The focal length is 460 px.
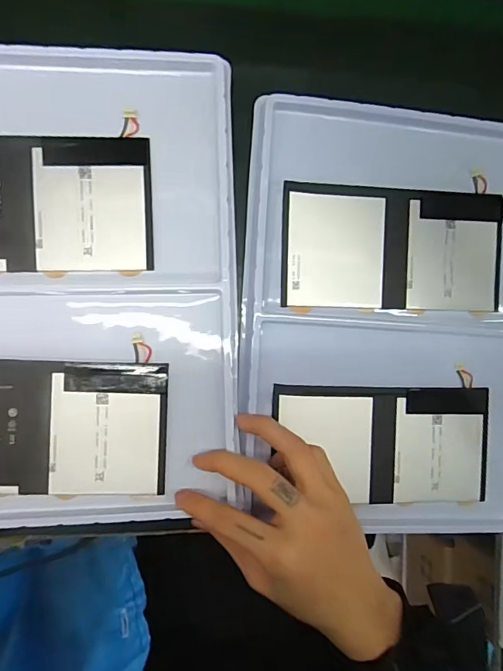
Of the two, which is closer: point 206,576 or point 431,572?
point 206,576

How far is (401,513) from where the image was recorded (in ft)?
1.14

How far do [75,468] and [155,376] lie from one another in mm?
83

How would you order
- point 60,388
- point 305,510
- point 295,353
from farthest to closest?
point 295,353, point 60,388, point 305,510

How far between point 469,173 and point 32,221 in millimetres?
327

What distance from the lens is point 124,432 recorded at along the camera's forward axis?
1.032ft

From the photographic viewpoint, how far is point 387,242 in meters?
0.35

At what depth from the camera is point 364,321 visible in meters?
0.36

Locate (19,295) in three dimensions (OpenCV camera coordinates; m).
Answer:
(-0.158, -0.027, 0.313)

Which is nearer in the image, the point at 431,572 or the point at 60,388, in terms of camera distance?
the point at 60,388

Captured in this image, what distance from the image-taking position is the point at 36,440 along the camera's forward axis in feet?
1.01

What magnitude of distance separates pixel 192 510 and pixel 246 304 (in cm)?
15.4

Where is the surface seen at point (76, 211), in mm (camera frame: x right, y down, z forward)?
(-120, -84, 319)

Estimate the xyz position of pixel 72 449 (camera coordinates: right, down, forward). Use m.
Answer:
(-0.123, 0.079, 0.310)

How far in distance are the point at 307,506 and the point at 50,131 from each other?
0.30 meters

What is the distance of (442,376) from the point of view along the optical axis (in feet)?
1.20

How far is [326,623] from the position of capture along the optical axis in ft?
0.94

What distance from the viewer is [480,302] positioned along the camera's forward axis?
14.33 inches

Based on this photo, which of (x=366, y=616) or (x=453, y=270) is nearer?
(x=366, y=616)

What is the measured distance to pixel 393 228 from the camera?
35.1 cm

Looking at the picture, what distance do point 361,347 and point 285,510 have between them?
5.73 inches

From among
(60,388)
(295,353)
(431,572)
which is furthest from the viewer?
(431,572)

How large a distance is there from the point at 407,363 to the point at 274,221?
0.503 feet
